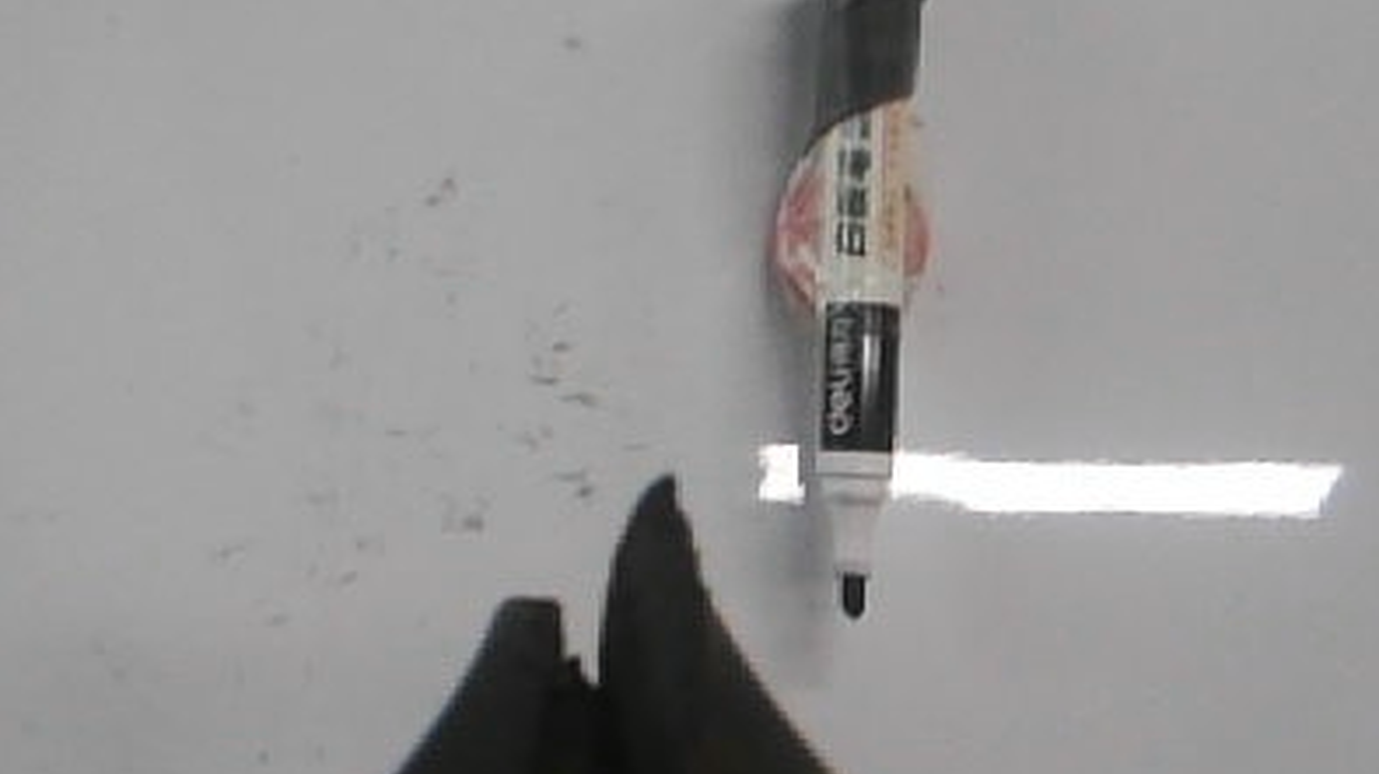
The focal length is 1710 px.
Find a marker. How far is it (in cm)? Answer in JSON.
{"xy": [855, 229], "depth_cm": 31.9}
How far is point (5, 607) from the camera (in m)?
0.338
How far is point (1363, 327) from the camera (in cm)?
33.9
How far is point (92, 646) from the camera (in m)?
0.336
